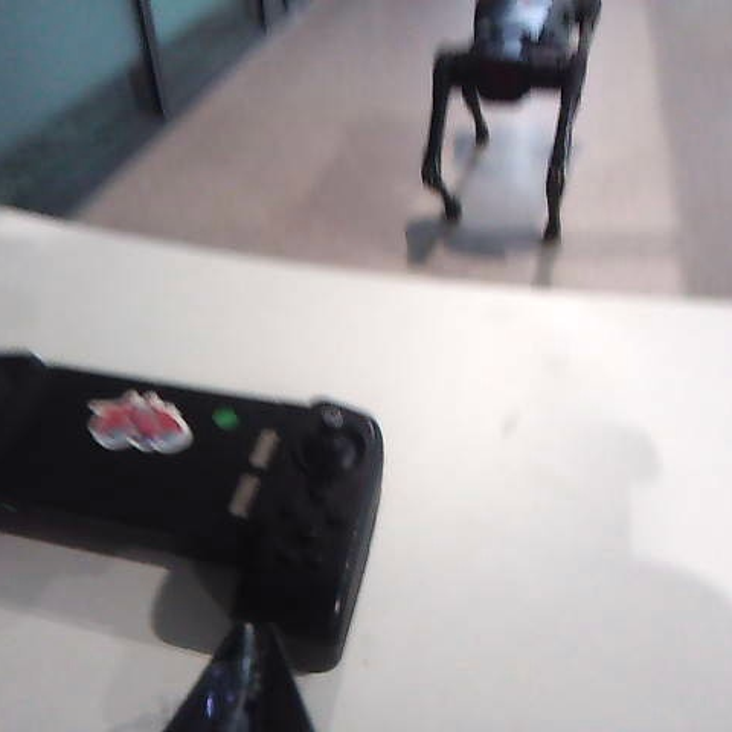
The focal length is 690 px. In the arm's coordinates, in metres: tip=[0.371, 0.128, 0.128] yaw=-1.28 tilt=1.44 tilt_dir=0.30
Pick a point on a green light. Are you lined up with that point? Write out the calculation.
Green light: at (223, 415)
Going straight down, the gripper lands: below the picture
Offset right in the picture ≈ -0.044 m
Offset up in the picture ≈ 0.179 m
Picture right, in the arm's axes = (cos(yaw), sin(yaw)) = (cos(-1.28), sin(-1.28)) = (0.287, -0.958)
Picture up, in the arm's axes = (-sin(yaw), cos(yaw)) = (0.958, 0.287)
Move = offset right · picture right + offset up · picture up = -0.044 · (0.287, -0.958) + 0.179 · (0.958, 0.287) = (0.159, 0.094) m
Goal = tip + move = (0.371, 0.128) + (0.159, 0.094) = (0.530, 0.222) m
Length of the move = √(0.159² + 0.094²) = 0.185 m
Lined up (within 0.02 m)? 0.185 ≥ 0.02, so no
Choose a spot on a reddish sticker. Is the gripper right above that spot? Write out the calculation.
Reddish sticker: at (145, 423)
Going straight down, the gripper lands: below the picture
Offset right in the picture ≈ -0.079 m
Offset up in the picture ≈ 0.174 m
Picture right, in the arm's axes = (cos(yaw), sin(yaw)) = (cos(-1.28), sin(-1.28)) = (0.287, -0.958)
Picture up, in the arm's axes = (-sin(yaw), cos(yaw)) = (0.958, 0.287)
Move = offset right · picture right + offset up · picture up = -0.079 · (0.287, -0.958) + 0.174 · (0.958, 0.287) = (0.144, 0.126) m
Goal = tip + move = (0.371, 0.128) + (0.144, 0.126) = (0.515, 0.254) m
Length of the move = √(0.144² + 0.126²) = 0.191 m
Lined up (within 0.02 m)? 0.191 ≥ 0.02, so no
